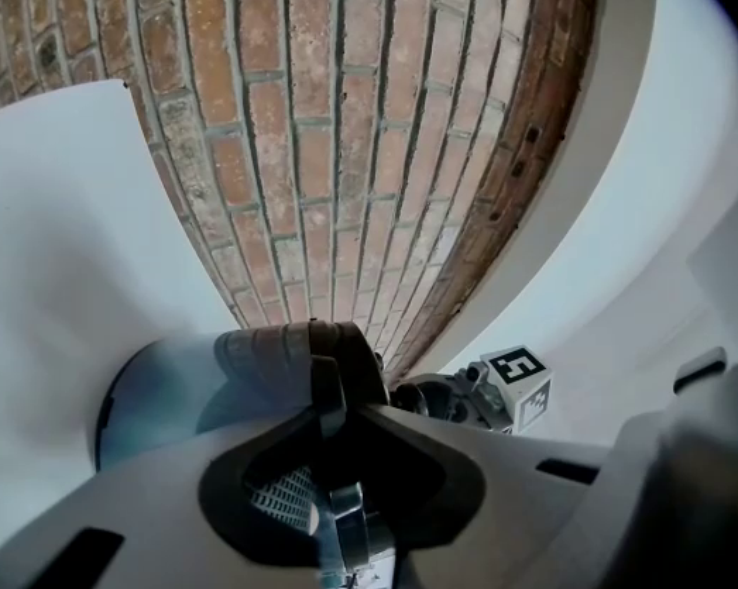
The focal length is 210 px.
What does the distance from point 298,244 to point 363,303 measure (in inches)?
10.20

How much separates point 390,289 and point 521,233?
13.79 inches

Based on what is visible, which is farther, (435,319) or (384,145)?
(435,319)

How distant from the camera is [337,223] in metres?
0.364

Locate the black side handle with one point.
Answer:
(330, 362)

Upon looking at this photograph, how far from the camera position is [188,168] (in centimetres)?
20.8

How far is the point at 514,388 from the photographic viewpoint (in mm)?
199

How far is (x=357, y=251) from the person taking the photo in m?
0.428

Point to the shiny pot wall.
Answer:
(165, 405)

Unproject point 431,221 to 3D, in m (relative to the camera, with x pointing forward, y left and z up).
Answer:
(0.424, -0.128, 0.147)

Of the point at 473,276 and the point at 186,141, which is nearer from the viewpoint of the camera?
the point at 186,141

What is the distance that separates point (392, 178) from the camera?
1.079 ft

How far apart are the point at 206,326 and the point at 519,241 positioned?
2.257ft

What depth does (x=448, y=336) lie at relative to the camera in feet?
2.587

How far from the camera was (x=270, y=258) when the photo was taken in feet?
1.219

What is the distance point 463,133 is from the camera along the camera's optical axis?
0.295 metres

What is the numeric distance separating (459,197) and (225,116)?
1.348 ft

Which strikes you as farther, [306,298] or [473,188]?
[306,298]

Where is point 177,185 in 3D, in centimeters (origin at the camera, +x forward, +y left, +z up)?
(21.6, 26.9, 16.3)
